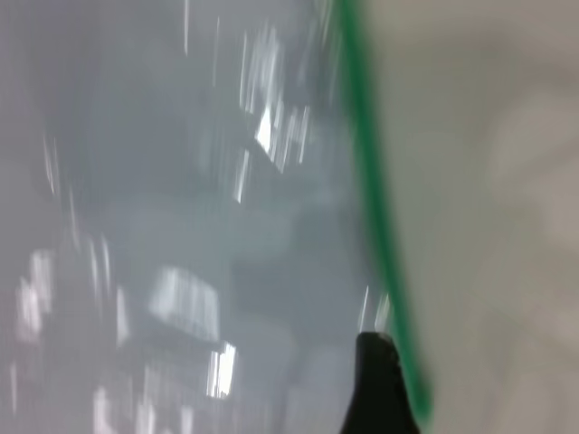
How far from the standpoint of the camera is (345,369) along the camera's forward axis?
9.47 inches

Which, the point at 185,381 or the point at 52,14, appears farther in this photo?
the point at 185,381

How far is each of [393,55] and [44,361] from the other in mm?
191

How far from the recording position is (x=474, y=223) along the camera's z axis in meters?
0.227

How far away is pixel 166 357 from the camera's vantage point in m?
0.238

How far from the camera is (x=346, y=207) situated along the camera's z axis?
0.224 metres

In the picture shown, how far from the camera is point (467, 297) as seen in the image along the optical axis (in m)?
0.235

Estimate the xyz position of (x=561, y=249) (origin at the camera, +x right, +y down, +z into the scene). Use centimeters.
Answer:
(11.5, 1.1, 23.1)

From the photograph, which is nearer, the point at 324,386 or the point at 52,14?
the point at 52,14

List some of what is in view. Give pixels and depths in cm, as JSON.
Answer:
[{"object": "zipper strip", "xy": [371, 209], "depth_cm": 22.5}]

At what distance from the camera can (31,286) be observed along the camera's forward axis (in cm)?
23.1

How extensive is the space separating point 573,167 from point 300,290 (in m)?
0.120

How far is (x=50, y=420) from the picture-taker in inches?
9.58

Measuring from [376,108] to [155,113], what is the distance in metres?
0.086

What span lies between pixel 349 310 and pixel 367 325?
0.010m

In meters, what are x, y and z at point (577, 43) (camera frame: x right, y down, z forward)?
(0.111, -0.067, 0.209)

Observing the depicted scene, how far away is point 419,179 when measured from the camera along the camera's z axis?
0.223 meters
